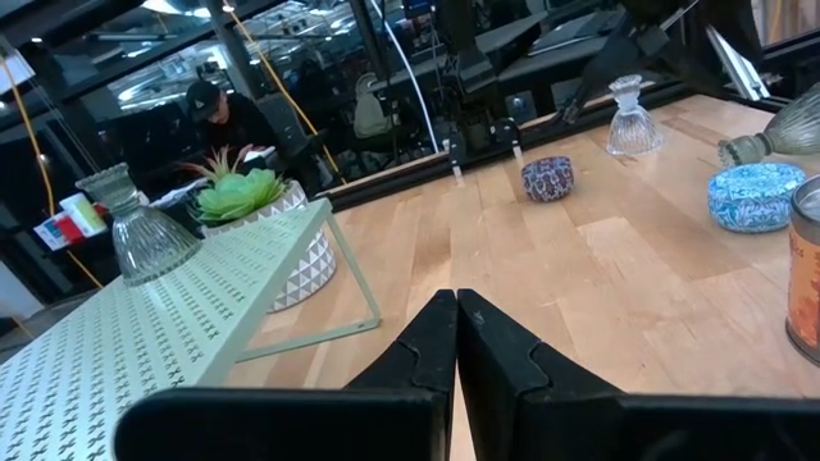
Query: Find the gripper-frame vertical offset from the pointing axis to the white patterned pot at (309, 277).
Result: 0.175 meters down
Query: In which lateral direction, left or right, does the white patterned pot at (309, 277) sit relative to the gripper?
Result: Left
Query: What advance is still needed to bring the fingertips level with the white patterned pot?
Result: 0.381 meters
